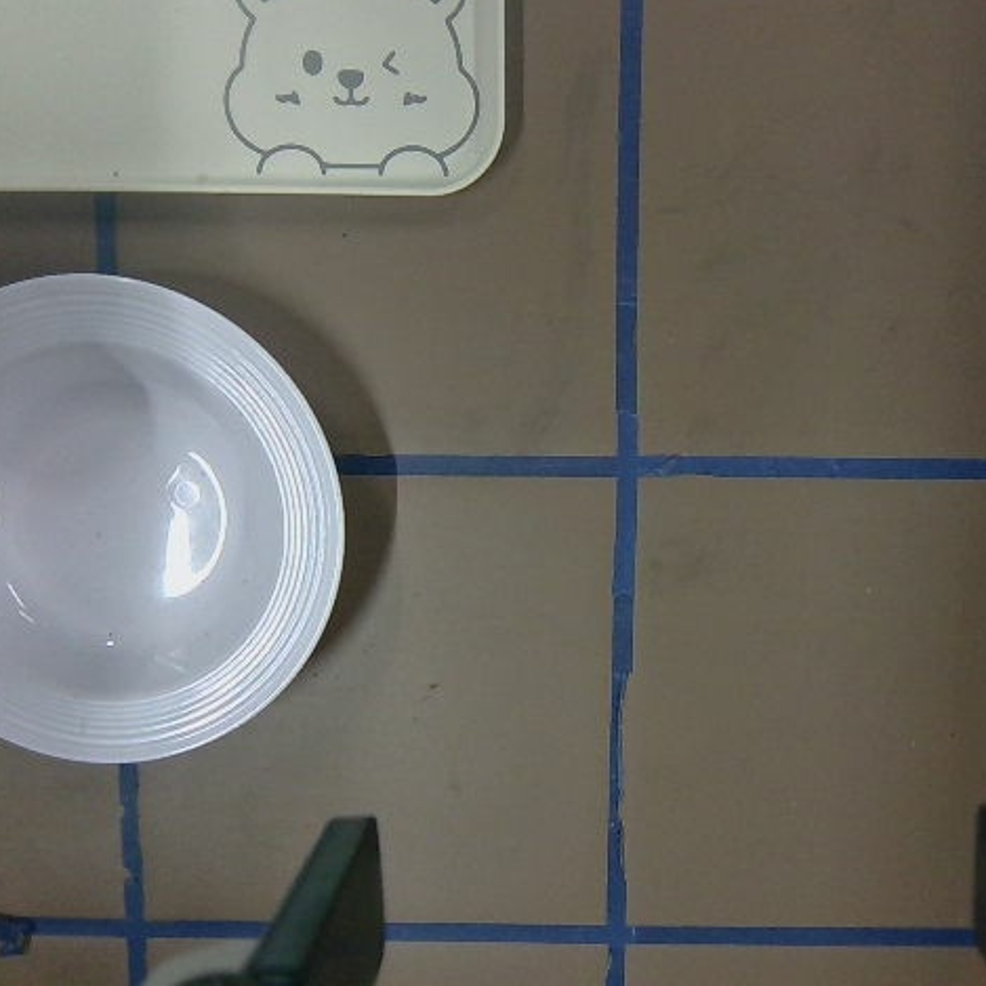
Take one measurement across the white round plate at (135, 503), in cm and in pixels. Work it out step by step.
True size: about 22.0 cm
Edges: (132, 280), (132, 759)
Size in pixels = 759 - 280 = 479 px
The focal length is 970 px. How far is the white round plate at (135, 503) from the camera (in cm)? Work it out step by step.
Distance = focal length * true size / size in pixels = 970 * 22.0 / 479 = 44.6 cm
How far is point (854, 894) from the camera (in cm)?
49.0
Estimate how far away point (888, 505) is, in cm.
46.7
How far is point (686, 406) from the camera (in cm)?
46.1
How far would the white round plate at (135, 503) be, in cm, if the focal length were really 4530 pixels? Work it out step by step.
Distance = focal length * true size / size in pixels = 4530 * 22.0 / 479 = 208.1 cm
